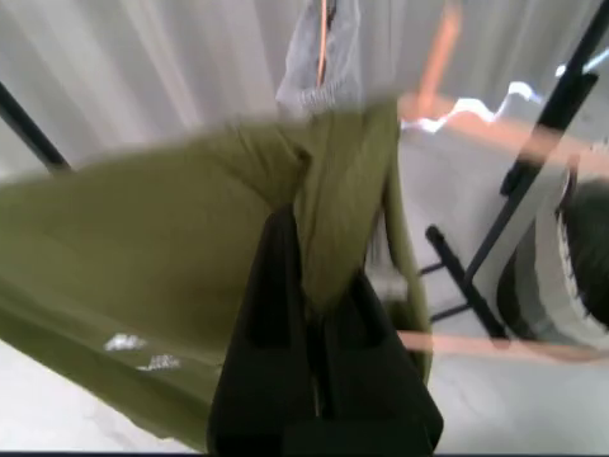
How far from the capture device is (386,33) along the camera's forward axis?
1165 mm

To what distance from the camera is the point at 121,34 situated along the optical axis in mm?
919

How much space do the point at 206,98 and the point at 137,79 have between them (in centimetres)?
19.7

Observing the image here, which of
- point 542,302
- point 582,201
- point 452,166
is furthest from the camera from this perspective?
point 452,166

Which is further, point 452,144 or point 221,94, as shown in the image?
point 452,144

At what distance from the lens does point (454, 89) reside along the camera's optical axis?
4.929ft

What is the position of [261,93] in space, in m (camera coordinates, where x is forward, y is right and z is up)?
(1.215, -0.131, 0.399)

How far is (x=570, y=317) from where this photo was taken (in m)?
0.80

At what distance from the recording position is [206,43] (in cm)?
101.8

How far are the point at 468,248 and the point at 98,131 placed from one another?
1156 mm

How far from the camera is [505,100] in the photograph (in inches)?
65.92

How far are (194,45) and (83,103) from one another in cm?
33.0

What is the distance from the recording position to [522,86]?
1.64 m

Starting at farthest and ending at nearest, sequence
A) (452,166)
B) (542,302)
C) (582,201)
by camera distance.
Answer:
1. (452,166)
2. (582,201)
3. (542,302)

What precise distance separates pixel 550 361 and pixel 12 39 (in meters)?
1.53

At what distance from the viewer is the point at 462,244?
1.34 metres

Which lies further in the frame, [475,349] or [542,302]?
[475,349]

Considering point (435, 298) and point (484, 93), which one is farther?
point (484, 93)

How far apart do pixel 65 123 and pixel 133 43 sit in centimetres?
29.5

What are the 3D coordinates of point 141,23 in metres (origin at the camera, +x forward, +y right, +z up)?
(0.917, -0.379, 0.475)

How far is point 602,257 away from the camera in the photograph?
1.18m

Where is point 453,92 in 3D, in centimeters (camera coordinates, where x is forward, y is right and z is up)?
(151.1, 51.6, 47.9)

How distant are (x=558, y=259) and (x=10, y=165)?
132.0 cm
